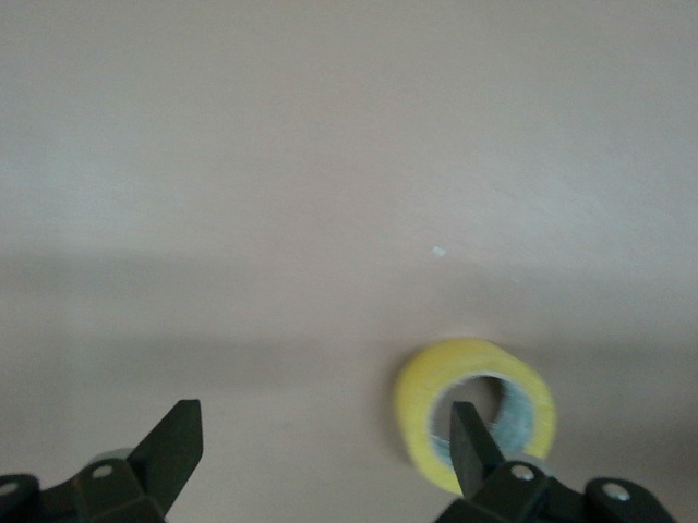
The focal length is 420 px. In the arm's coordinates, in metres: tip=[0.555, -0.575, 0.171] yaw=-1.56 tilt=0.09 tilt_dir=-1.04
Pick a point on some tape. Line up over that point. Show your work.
Tape: pixel (521, 427)
Where the gripper would land: (323, 334)
Error right in the image ≈ 0.145 m
Error up in the image ≈ -0.069 m
Image right, in the arm's axes = (cos(yaw), sin(yaw)) = (cos(-1.56), sin(-1.56)) = (0.011, -1.000)
Image up, in the arm's axes = (-sin(yaw), cos(yaw)) = (1.000, 0.011)
Move = error right * image right + error up * image up = 0.145 * (0.011, -1.000) + (-0.069) * (1.000, 0.011) = (-0.067, -0.146) m
Target = tip + move = (0.555, -0.575) + (-0.067, -0.146) = (0.488, -0.721) m
Distance to move = sqrt((-0.067)^2 + (-0.146)^2) = 0.161 m
Lined up before moving (within 0.02 m)? 0.161 >= 0.02, so no
